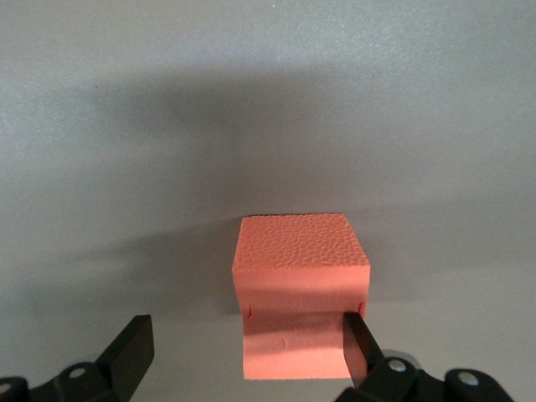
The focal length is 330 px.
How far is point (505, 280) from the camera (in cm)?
20.4
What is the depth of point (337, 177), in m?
0.186
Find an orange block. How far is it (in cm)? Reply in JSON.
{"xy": [302, 267], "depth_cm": 14.5}
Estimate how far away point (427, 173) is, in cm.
18.3
